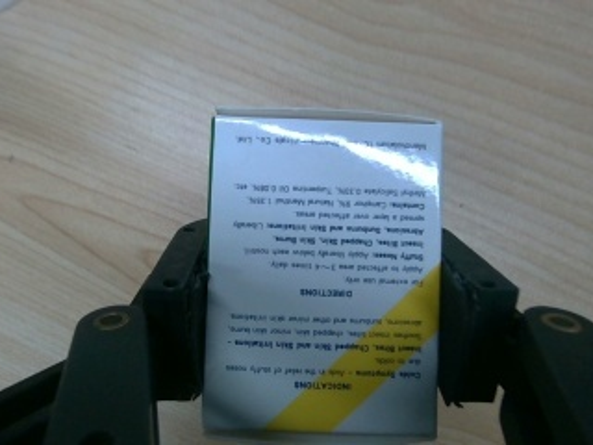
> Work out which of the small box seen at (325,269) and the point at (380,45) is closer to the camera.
the small box seen at (325,269)
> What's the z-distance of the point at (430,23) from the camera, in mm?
160 millimeters
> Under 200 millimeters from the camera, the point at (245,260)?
yep
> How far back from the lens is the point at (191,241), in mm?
89 millimeters
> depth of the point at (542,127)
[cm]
16.0 centimeters
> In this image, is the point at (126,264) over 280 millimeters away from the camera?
nope
